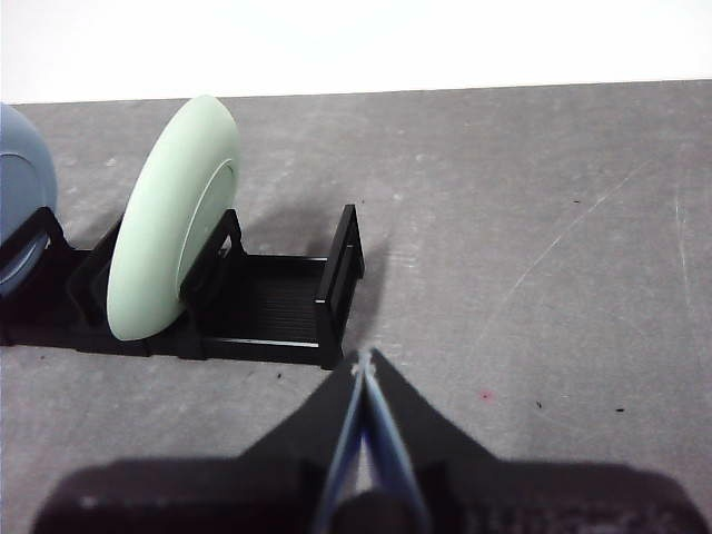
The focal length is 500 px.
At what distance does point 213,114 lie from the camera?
0.347 meters

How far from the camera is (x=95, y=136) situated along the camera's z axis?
0.754 m

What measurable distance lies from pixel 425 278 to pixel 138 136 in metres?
0.517

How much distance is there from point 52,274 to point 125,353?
0.144 m

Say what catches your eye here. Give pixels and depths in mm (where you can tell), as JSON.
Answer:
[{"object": "rack", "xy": [339, 279]}, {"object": "blue plate", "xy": [21, 189], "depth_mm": 452}, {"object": "green plate", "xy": [172, 217], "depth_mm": 316}]

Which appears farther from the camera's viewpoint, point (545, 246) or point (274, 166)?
point (274, 166)

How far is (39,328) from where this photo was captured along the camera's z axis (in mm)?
433

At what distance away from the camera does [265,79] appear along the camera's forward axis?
2.603ft

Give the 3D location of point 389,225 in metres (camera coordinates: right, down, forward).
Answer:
(0.026, -0.043, 0.527)

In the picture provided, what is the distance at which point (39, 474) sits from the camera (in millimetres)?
356

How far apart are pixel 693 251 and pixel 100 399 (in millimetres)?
519

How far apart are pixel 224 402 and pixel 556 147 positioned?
46.7 cm

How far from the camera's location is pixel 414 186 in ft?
1.884

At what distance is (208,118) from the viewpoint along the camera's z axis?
0.341 metres

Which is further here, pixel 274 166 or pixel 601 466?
pixel 274 166

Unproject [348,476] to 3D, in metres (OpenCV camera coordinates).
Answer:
(-0.003, 0.043, 0.103)

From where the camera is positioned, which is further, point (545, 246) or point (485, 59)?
point (485, 59)

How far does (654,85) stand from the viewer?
690 mm
